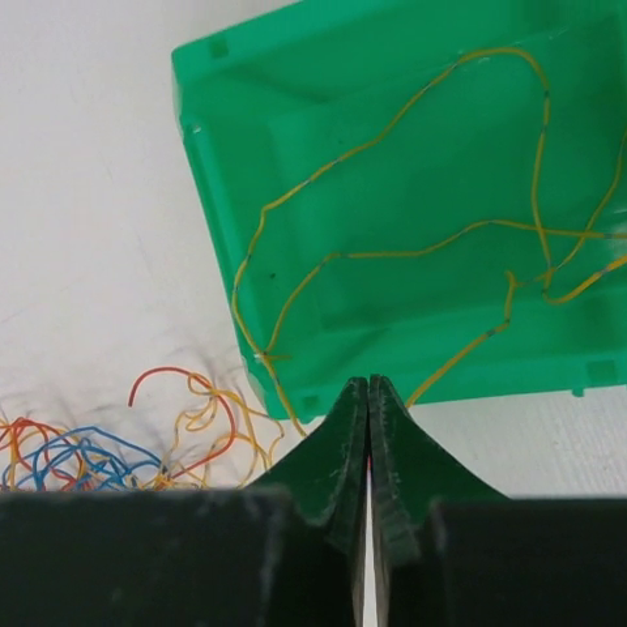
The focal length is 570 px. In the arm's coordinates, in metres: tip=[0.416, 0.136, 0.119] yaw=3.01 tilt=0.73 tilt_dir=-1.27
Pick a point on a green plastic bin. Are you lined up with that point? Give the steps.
Green plastic bin: pixel (298, 81)
Going straight down, the gripper lands at: (445, 318)
Gap right in the picture ≈ -0.049 m
Gap up in the picture ≈ 0.087 m
Picture right, in the arm's axes = (cos(yaw), sin(yaw)) = (cos(3.01), sin(3.01)) = (-0.991, 0.131)
Picture up, in the arm's axes = (-sin(yaw), cos(yaw)) = (-0.131, -0.991)
Move = gap right × picture right + gap up × picture up = -0.049 × (-0.991, 0.131) + 0.087 × (-0.131, -0.991) = (0.037, -0.093) m
New position = tip + move = (0.416, 0.136) + (0.037, -0.093) = (0.453, 0.043) m
Length of the move = √(0.037² + (-0.093)²) = 0.100 m
Lined up (within 0.02 m)? 0.100 ≥ 0.02, so no
